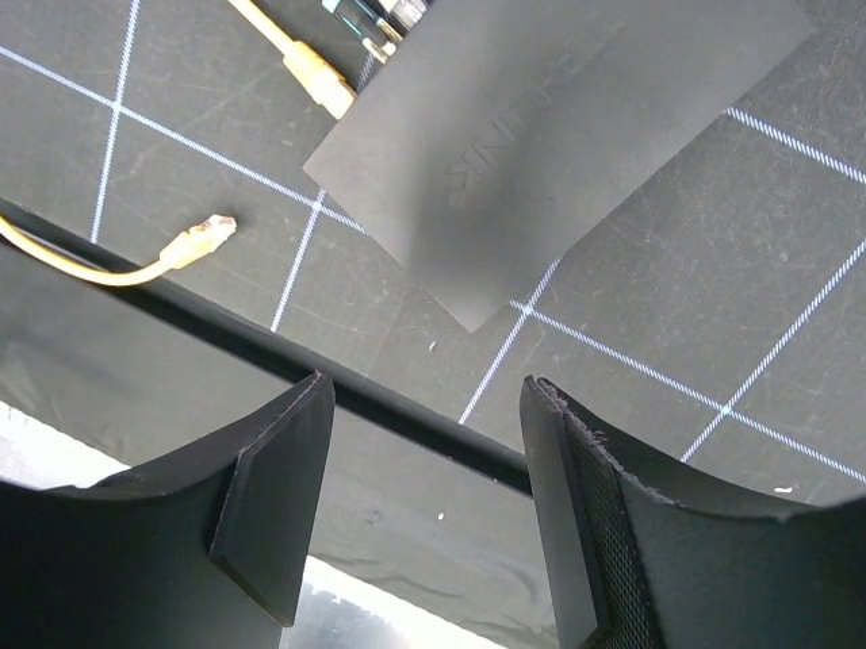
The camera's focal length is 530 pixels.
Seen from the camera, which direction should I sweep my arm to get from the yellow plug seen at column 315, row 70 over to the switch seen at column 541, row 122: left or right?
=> Right
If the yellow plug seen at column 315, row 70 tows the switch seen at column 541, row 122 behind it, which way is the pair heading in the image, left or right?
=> Left
